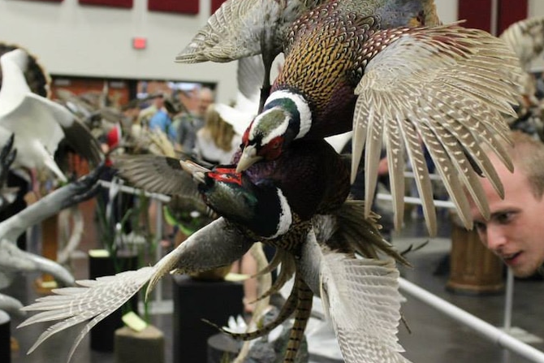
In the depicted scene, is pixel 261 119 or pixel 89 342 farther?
pixel 89 342

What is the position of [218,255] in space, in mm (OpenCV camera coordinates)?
(-75, 103, 972)

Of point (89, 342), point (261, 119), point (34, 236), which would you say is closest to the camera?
point (261, 119)

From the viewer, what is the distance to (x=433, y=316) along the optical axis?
444cm

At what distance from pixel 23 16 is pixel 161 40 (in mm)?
1625

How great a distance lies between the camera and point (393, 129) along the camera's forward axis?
2.35 feet

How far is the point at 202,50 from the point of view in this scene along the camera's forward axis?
106 cm

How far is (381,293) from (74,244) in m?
4.11

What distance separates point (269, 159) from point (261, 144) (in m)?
0.03

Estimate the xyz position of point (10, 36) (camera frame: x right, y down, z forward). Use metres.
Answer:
(-3.08, -1.71, 8.34)

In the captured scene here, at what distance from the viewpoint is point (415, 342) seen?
3.89 metres

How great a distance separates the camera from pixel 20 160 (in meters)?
3.59

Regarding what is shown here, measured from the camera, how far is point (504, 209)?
1.19 m

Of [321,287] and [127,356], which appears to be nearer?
[321,287]

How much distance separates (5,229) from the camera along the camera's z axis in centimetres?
243

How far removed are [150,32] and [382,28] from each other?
27.0 feet

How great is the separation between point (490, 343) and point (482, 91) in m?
3.52

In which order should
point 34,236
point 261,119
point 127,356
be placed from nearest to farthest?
point 261,119
point 127,356
point 34,236

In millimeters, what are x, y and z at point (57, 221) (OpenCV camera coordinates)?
(-1600, 297, 5214)

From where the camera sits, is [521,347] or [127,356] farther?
[127,356]

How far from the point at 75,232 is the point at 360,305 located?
4.11m

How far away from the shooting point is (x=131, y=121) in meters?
4.84

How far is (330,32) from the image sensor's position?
2.94 ft
